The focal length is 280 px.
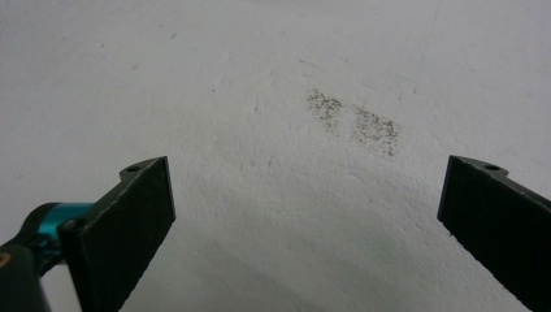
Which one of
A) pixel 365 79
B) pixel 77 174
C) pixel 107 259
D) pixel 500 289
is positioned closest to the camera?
pixel 107 259

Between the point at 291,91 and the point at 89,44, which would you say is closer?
the point at 291,91

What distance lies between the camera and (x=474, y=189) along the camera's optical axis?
0.077 m

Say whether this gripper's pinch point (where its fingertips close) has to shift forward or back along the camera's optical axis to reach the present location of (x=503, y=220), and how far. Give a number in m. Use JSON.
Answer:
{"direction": "back", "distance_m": 0.044}

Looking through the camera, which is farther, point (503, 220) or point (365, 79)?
point (365, 79)

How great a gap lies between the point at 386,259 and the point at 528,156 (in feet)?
0.292

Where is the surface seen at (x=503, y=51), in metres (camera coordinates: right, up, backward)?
(0.137, 0.062, -0.168)

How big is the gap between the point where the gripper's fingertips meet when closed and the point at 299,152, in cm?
2.8

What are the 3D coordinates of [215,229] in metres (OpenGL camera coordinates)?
(-0.026, -0.032, -0.122)

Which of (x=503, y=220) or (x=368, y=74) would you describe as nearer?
(x=503, y=220)

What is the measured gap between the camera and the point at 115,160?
0.138m

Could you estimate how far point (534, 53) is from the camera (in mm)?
166

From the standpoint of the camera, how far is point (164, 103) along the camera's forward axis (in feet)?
0.506

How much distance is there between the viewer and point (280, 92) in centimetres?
15.6

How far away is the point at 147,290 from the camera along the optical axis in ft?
0.364

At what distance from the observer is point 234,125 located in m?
0.147

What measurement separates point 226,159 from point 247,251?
1.77 inches

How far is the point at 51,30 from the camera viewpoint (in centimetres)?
18.4

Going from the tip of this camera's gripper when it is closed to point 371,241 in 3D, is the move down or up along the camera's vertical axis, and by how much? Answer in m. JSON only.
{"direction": "down", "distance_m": 0.029}

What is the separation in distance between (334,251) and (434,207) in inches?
1.95

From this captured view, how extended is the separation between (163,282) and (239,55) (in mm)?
128

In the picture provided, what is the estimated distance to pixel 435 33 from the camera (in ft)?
0.580

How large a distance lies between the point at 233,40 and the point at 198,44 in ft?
0.072

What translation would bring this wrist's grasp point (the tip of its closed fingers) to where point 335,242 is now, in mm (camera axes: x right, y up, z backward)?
(17, -30, -6)

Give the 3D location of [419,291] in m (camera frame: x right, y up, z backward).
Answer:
(0.056, -0.053, -0.109)

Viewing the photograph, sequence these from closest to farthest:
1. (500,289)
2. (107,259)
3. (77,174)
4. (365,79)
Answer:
(107,259) < (500,289) < (77,174) < (365,79)
